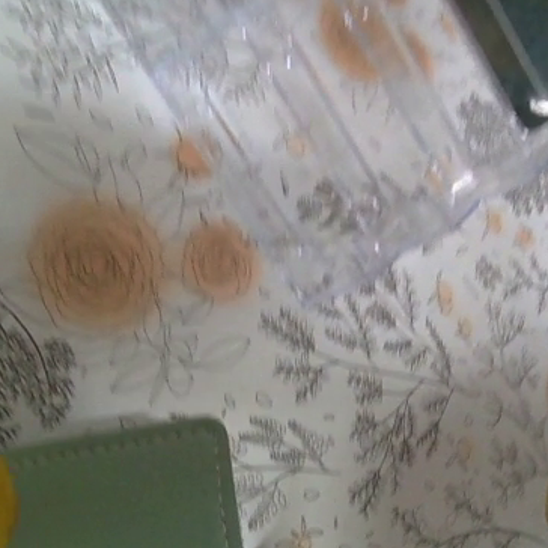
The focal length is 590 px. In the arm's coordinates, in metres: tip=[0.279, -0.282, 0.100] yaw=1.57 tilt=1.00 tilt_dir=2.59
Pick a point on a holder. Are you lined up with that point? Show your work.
Holder: pixel (121, 527)
Spot straight below the gripper: (107, 476)
Offset right in the image: about 0.004 m
Offset up in the image: about -0.012 m
Image right, in the arm's axes = (cos(yaw), sin(yaw)) = (cos(1.57), sin(1.57)) = (0.001, 1.000)
Image up, in the arm's axes = (-sin(yaw), cos(yaw)) = (-1.000, 0.001)
Move = offset right * image right + offset up * image up = 0.004 * (0.001, 1.000) + (-0.012) * (-1.000, 0.001) = (0.012, 0.004) m
Goal = tip + move = (0.279, -0.282) + (0.012, 0.004) = (0.291, -0.278) m
Distance to move = sqrt(0.012^2 + 0.004^2) = 0.013 m
Lined up (within 0.02 m)? 0.013 < 0.02, so yes
